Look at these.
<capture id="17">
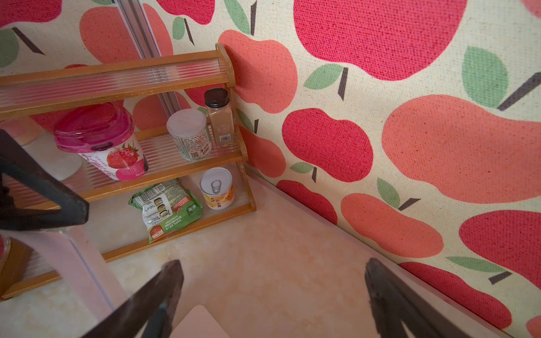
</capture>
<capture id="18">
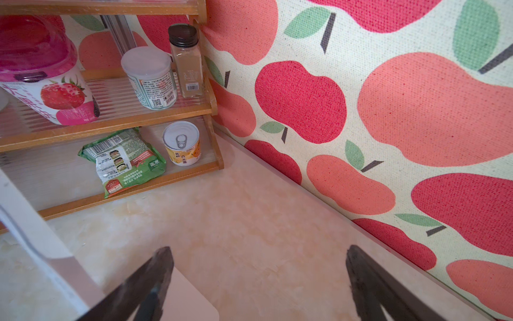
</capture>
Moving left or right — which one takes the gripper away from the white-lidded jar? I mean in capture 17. right
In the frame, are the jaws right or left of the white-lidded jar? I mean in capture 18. right
